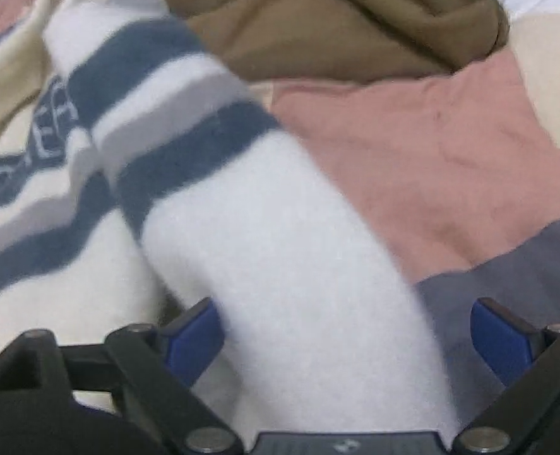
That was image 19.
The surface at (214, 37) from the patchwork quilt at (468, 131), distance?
approx. 20.1 cm
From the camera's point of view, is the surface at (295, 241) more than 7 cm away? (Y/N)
Y
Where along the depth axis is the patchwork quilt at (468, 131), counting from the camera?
approx. 24.3 cm
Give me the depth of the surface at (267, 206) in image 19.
approx. 17.4 cm
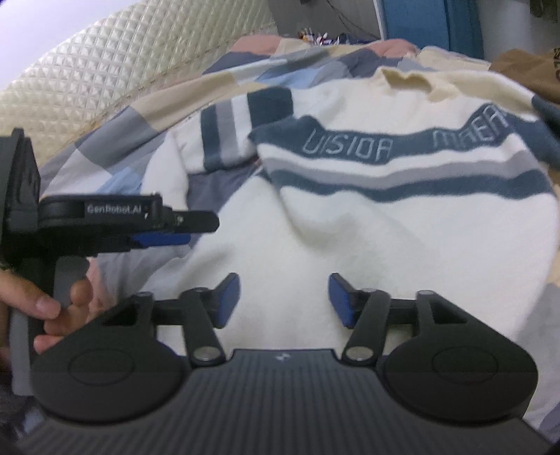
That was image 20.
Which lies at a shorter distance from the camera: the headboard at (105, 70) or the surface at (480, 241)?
the surface at (480, 241)
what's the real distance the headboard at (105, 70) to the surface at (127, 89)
approx. 12.5 cm
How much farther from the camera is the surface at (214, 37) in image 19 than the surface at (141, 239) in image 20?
11.0 cm
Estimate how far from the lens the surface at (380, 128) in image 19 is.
approx. 26.3 cm
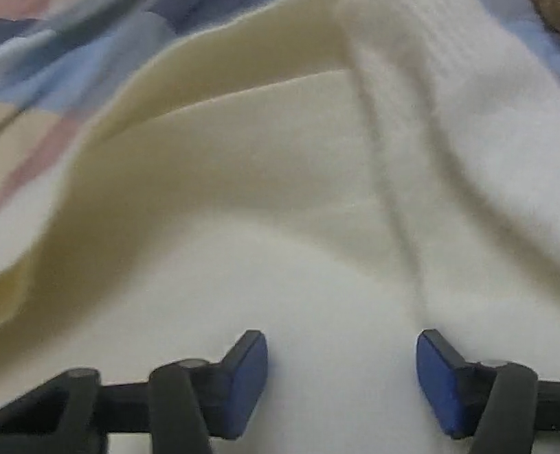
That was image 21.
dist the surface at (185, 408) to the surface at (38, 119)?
approx. 51.9 cm
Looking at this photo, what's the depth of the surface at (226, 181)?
approx. 18.0 cm
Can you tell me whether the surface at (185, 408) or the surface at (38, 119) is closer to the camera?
the surface at (185, 408)
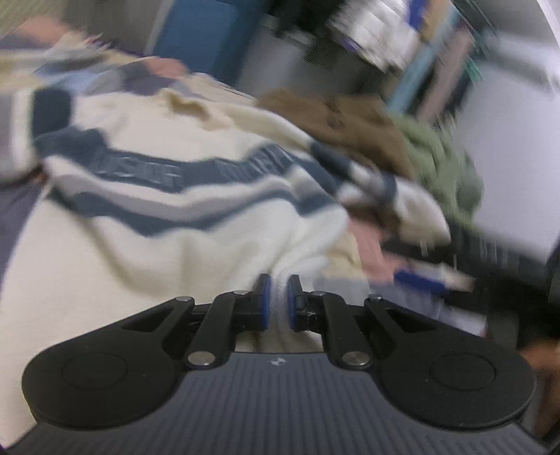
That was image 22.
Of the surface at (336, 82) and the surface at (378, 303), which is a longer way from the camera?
the surface at (336, 82)
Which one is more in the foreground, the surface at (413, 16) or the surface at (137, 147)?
the surface at (137, 147)
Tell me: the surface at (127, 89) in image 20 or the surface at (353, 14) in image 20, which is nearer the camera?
the surface at (127, 89) in image 20
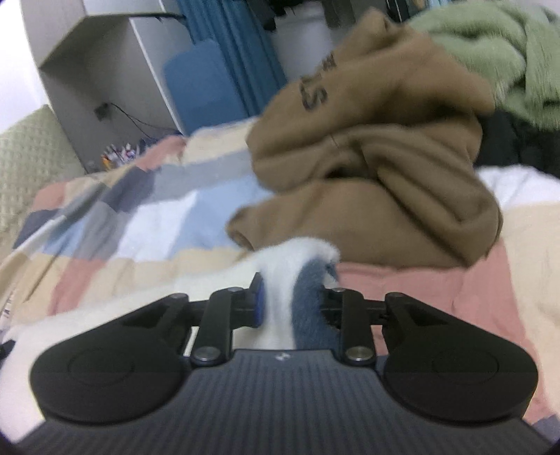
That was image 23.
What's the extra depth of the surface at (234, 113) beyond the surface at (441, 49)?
approx. 105.4 cm
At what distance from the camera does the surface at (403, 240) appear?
approx. 21.4 cm
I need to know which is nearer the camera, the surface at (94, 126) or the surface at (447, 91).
the surface at (447, 91)
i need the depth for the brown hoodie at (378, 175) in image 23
approx. 26.7 cm
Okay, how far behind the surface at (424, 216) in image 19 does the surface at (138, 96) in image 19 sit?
approx. 4.1 cm
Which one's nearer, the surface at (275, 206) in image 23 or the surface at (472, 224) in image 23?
the surface at (472, 224) in image 23
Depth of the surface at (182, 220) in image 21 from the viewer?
approx. 18.2 cm
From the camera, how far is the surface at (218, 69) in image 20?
approx. 74.2 cm
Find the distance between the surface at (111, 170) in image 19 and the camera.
approx. 22.1 cm
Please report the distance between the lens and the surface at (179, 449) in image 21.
approx. 6.7 cm
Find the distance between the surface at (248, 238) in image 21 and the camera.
approx. 17.8 cm
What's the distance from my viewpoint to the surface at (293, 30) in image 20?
approx. 126.1 cm
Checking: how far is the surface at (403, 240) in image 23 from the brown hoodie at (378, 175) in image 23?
approx. 8.5 cm
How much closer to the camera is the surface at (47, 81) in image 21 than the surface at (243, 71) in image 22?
150.2 cm
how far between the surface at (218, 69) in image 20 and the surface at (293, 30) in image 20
approx. 86.0 cm
